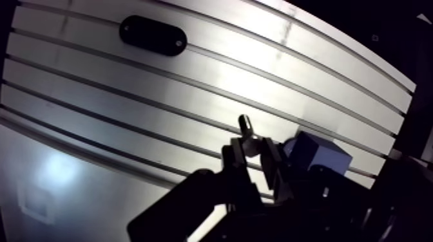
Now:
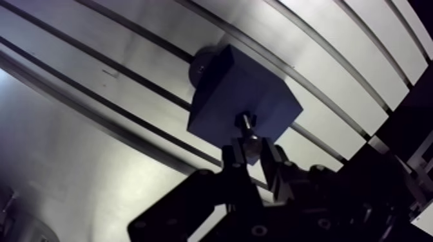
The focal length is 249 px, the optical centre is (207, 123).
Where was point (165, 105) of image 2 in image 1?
hidden
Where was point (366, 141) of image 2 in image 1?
[385, 159]
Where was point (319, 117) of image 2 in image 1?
[355, 156]
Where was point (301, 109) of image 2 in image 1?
[351, 157]
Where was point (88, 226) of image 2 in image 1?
out of view
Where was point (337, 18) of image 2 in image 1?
[354, 95]
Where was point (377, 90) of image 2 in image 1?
[385, 126]
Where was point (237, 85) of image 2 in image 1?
[321, 156]
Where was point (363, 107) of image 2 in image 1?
[379, 140]
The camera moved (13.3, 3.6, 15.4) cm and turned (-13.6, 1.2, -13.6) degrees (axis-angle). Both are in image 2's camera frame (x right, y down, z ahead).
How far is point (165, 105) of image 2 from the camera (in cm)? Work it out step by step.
In image 1: hidden, so can't triangulate
Estimated depth ≈ 28.5 cm
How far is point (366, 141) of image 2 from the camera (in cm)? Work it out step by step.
In image 1: (385, 159)
Lens distortion: too large to triangulate
Estimated depth ≈ 30.2 cm
